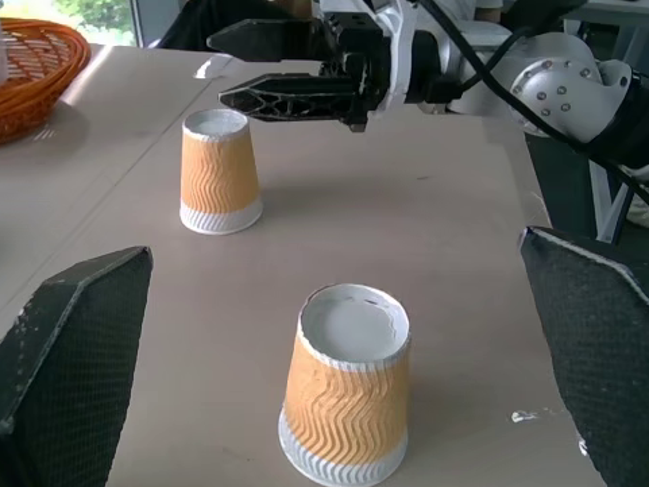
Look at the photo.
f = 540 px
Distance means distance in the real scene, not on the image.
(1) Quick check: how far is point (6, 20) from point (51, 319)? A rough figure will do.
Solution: roughly 67 cm
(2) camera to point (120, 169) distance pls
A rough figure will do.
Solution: roughly 49 cm
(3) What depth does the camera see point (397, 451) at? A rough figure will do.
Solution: roughly 27 cm
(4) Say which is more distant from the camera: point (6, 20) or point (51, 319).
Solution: point (6, 20)
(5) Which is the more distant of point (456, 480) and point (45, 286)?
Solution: point (456, 480)
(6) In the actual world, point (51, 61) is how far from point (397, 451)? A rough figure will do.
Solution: roughly 57 cm
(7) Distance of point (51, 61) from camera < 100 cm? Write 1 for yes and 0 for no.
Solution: 1
